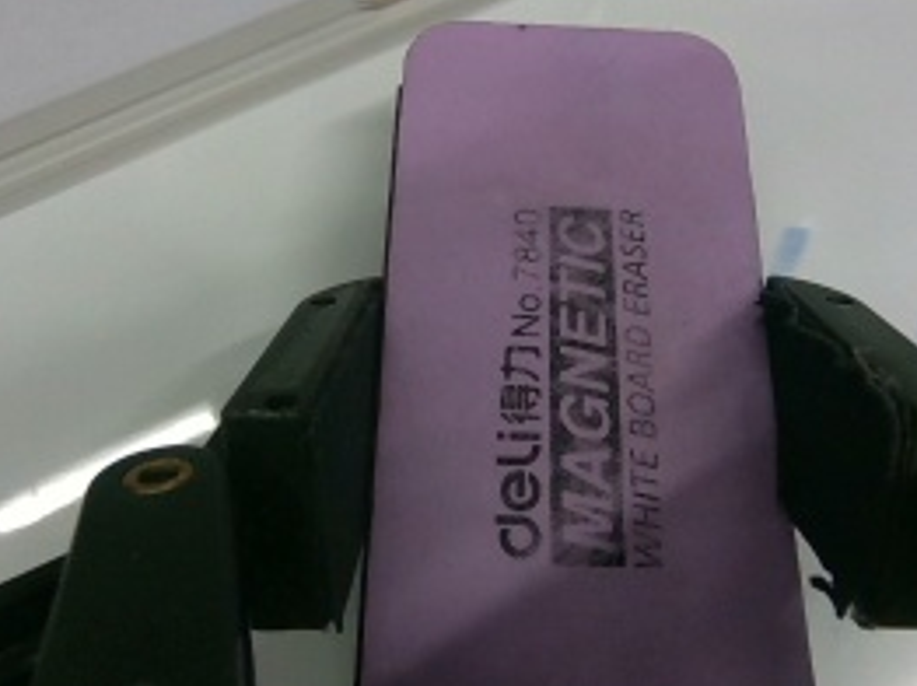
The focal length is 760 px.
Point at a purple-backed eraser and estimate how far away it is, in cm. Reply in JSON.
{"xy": [586, 603], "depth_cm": 7.7}
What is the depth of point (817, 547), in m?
0.077
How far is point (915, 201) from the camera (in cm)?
14.1
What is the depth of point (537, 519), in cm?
8.0
